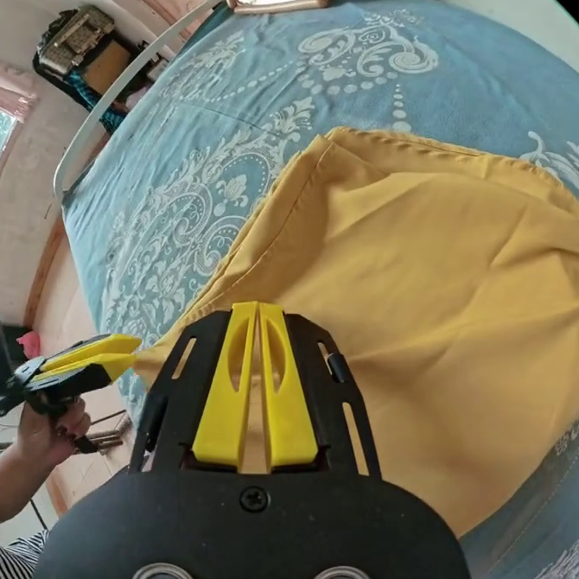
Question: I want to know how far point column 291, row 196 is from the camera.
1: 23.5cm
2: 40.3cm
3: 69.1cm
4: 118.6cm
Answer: 1

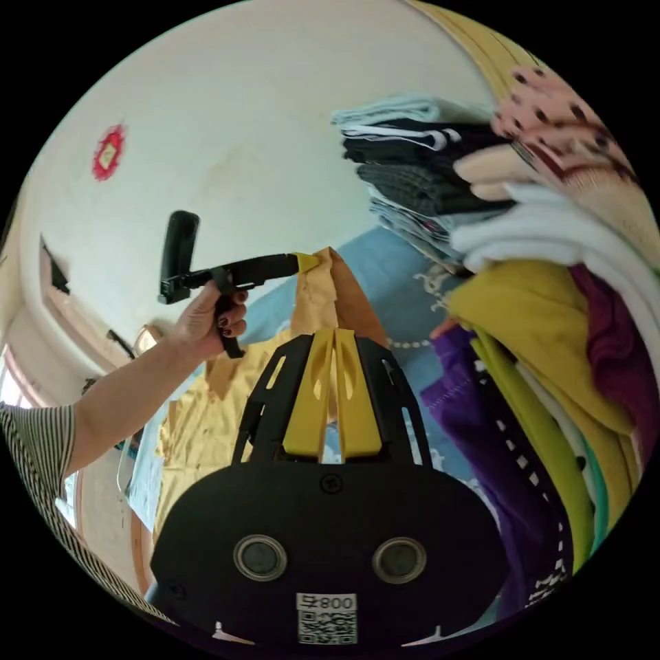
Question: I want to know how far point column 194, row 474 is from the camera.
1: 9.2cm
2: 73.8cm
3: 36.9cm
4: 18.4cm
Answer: 3

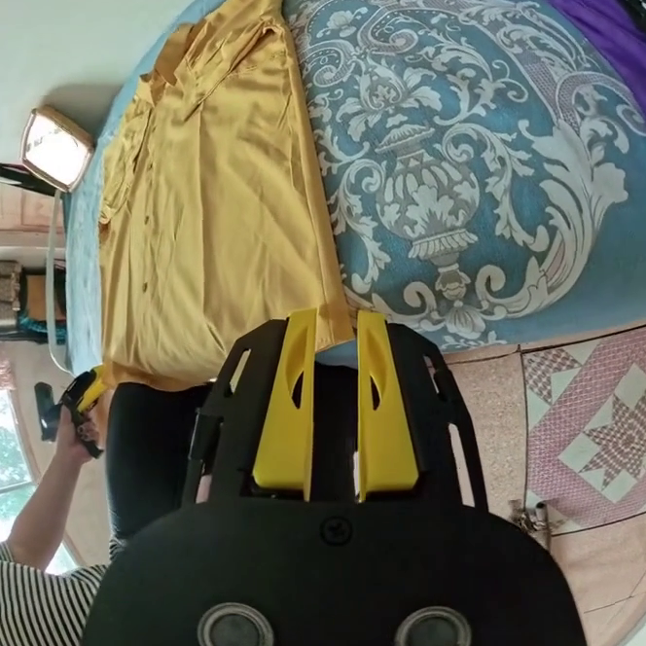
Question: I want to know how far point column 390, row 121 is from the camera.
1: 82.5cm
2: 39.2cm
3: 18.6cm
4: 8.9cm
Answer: 3

